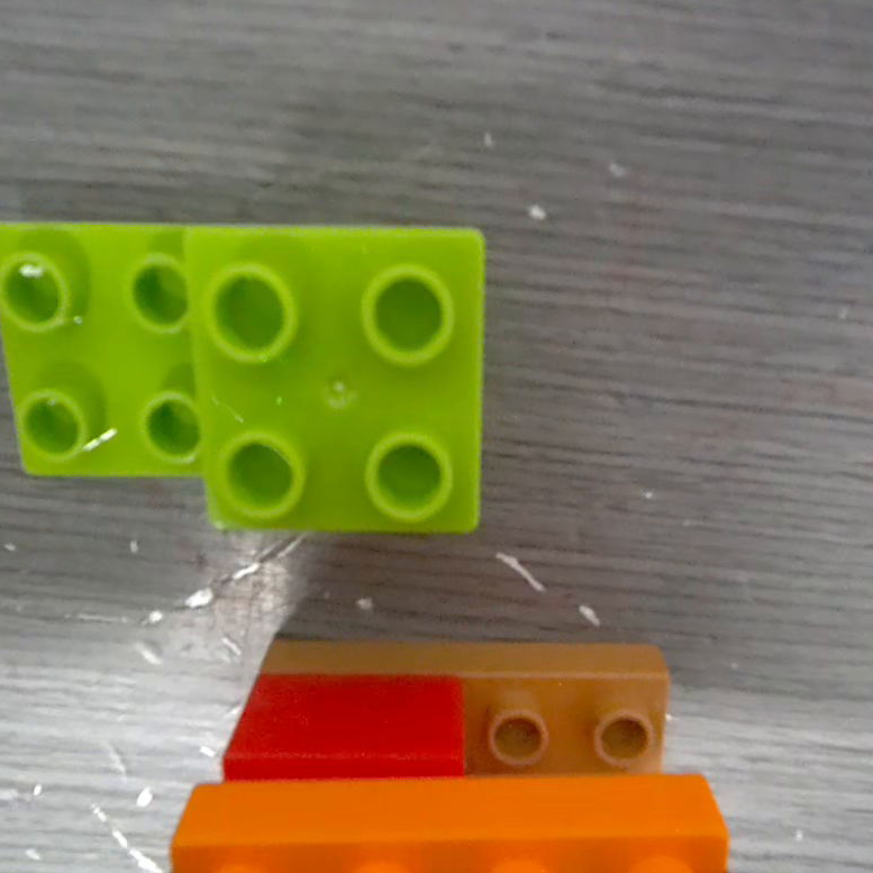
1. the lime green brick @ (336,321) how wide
about 1.2 in
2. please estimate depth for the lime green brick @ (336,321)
about 3.0 in
